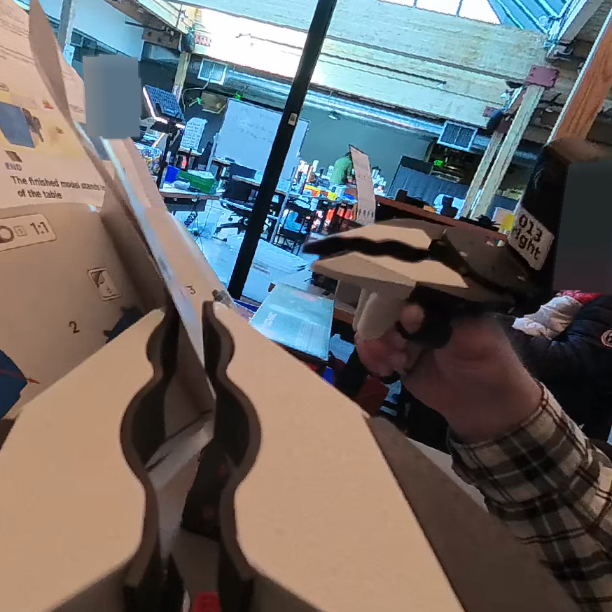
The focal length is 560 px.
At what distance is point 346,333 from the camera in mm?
2054

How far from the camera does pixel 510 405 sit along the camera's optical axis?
44.3 centimetres

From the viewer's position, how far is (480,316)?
1.358 ft

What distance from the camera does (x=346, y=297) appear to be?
2080 mm

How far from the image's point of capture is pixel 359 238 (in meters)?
0.39

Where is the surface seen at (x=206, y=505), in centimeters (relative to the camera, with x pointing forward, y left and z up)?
(47.2, 8.9, -17.9)

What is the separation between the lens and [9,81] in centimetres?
29.2

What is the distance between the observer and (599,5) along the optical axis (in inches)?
234.34

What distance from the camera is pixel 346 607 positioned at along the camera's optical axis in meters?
0.06

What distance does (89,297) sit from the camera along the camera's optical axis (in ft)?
0.78
